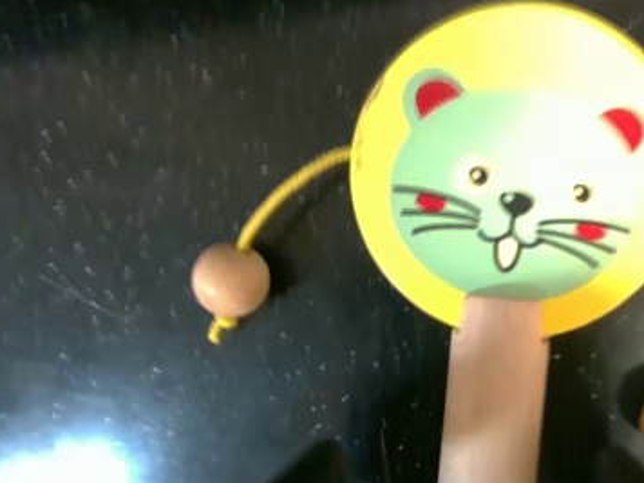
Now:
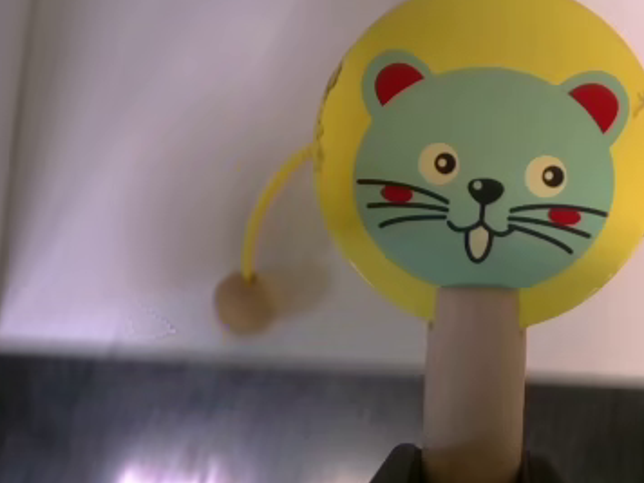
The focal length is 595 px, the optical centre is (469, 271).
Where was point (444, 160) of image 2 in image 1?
moved
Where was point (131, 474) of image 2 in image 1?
out of view
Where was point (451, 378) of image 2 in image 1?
moved
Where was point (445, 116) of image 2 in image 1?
moved
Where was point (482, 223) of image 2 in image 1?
moved
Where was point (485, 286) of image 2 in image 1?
moved
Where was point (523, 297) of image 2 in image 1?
moved
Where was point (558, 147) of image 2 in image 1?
moved
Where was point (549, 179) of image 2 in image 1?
moved
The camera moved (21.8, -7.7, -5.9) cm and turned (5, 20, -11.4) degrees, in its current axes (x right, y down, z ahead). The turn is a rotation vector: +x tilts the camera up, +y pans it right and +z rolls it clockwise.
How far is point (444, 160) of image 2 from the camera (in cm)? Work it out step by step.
Match in image 1: it moved, so can't triangulate
Estimated depth ≈ 7.9 cm
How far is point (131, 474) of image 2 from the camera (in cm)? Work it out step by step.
Match in image 1: out of view, so can't triangulate
Estimated depth ≈ 19.6 cm
